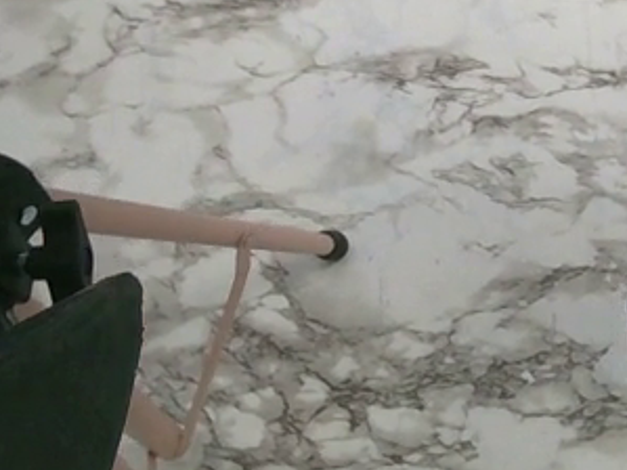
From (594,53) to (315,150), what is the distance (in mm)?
223

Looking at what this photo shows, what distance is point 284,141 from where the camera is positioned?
1.908ft

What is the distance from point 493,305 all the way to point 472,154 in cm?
11.1

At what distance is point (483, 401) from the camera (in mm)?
493

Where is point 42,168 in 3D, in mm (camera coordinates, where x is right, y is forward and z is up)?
(-183, 588, 46)

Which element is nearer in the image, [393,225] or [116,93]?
[393,225]

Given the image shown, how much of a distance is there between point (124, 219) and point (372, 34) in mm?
352

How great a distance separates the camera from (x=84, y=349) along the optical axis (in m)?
0.13

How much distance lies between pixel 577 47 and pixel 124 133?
337 millimetres

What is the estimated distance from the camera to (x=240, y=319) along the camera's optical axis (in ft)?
1.74

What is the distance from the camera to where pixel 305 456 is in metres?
0.49

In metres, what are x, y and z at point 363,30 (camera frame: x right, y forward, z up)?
(0.038, 0.618, 0.155)

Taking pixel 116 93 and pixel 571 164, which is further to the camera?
pixel 116 93

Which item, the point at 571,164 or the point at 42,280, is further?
the point at 571,164

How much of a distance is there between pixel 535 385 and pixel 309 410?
13.8cm

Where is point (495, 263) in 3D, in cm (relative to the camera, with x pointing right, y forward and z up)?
(11.9, 53.0, -1.9)

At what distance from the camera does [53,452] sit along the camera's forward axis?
120 mm

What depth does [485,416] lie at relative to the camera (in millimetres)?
489

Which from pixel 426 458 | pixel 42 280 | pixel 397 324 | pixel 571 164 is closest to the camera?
pixel 42 280

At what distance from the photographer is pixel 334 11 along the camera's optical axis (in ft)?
2.06

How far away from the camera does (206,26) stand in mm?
631

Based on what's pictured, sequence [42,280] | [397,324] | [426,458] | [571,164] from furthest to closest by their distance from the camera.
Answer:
1. [571,164]
2. [397,324]
3. [426,458]
4. [42,280]

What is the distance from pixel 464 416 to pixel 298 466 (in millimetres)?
101
